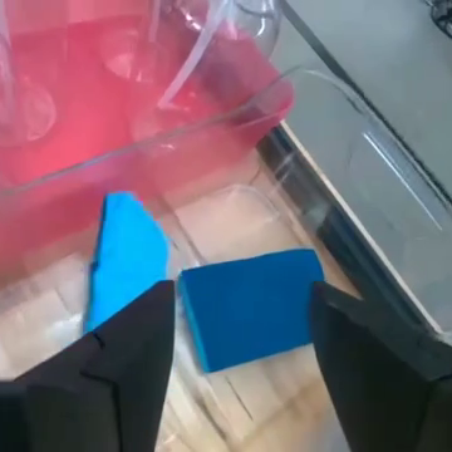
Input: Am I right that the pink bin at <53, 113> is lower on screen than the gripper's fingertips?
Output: No.
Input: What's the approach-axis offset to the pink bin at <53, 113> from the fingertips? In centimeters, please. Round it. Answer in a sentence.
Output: The approach depth from the fingertips to the pink bin at <53, 113> is about 20 centimeters.
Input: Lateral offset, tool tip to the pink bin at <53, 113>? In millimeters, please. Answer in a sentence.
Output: Lining my fingers up with the pink bin at <53, 113> takes a sideways move of 118 millimeters left.
